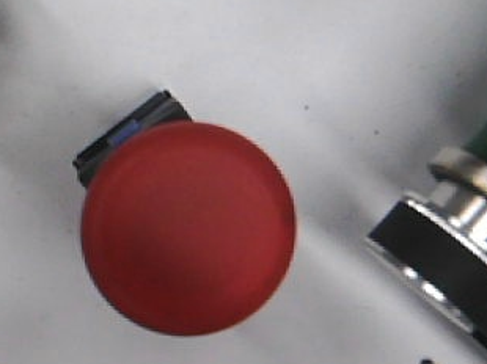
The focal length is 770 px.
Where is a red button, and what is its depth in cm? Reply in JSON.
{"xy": [189, 212], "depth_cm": 13.3}
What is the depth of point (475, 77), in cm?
20.9
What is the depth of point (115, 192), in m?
0.130
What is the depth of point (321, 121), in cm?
20.7
